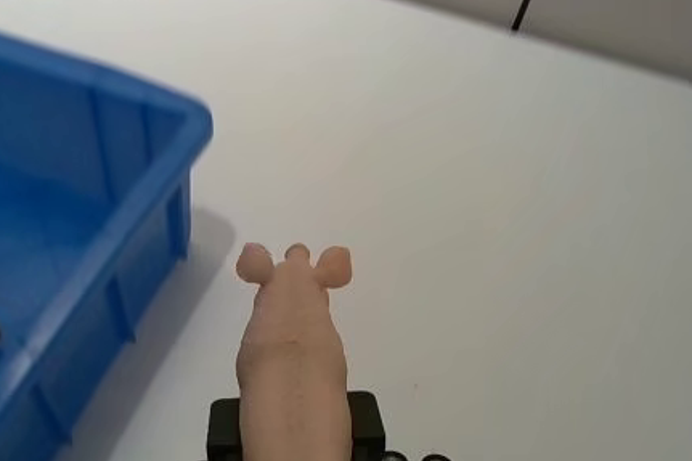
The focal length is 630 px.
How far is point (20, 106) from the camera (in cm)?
27.4
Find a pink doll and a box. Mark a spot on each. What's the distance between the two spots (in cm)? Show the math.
Pink doll: pixel (293, 376), depth ≈ 15.4 cm
Box: pixel (174, 129), depth ≈ 25.0 cm
Gap across the image ≈ 9.1 cm
Depth gap = 25.0 - 15.4 = 9.6 cm
Distance = √(gap across the image² + depth gap²) = √(9.1² + 9.6²) = 13.2 cm
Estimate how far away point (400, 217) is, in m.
0.319
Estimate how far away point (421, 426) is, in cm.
25.0
